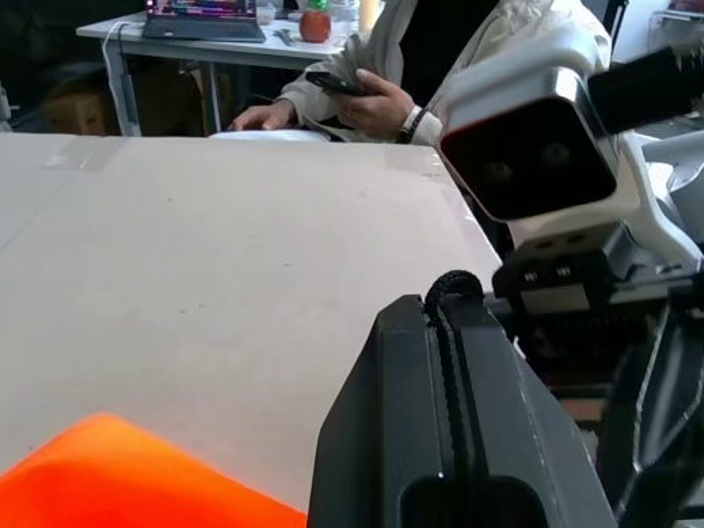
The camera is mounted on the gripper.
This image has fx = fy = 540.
**Distance of point [35, 238] from the lens? (Unit: mm) Format: JSON**
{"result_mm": 422}

**which one closer to camera, point [46, 361] or point [130, 451]? Format: JSON**
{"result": "point [130, 451]"}

**i need the depth for point [684, 378]
(Unit: mm) Format: JSON**
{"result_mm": 112}

**Estimate how far from the lens point [563, 90] is. (Unit: mm) Format: JSON**
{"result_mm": 124}

**what depth is point [550, 439] at
(Unit: mm) Format: JSON**
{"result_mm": 62}

